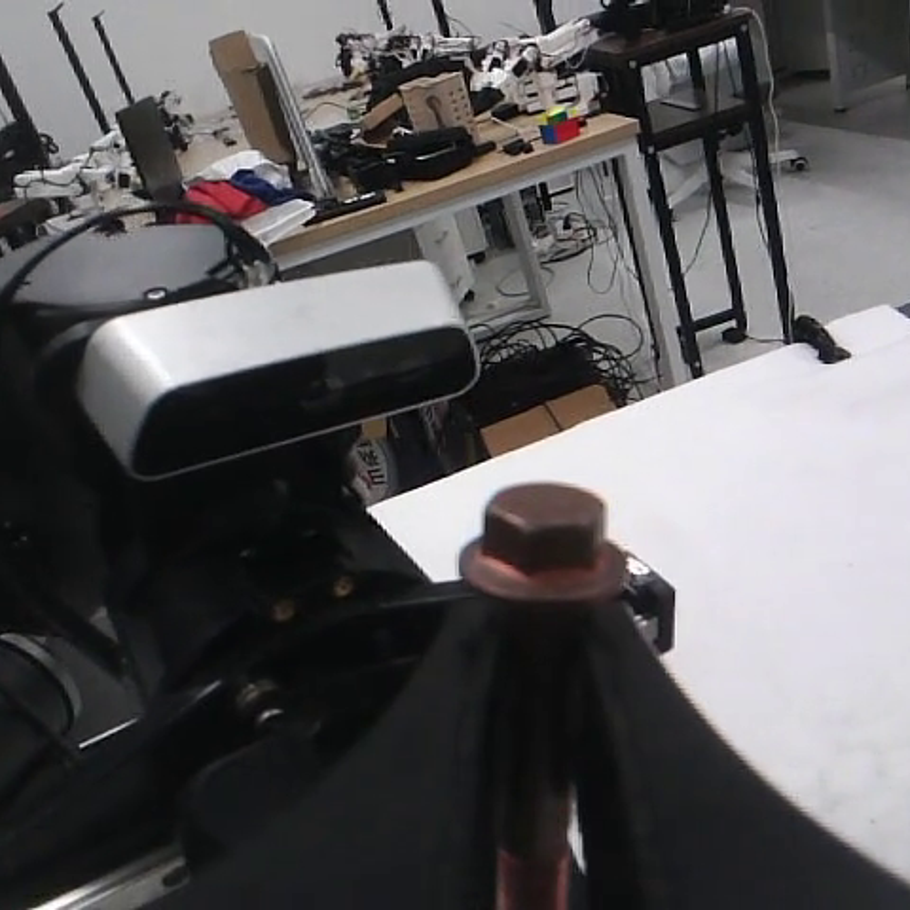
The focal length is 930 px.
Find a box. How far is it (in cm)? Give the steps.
Position in the image: (552, 412)
Opposite edges: (487, 444), (606, 396)
Span in the image = sqrt((606 - 487)^2 + (444 - 396)^2) = 128 px
True span ≈ 28.3 cm
Distance = focal length * true span / span in the image = 930 * 28.3 / 128 = 205.6 cm
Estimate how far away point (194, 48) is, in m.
3.567
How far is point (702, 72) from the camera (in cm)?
211.0
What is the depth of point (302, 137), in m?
1.854
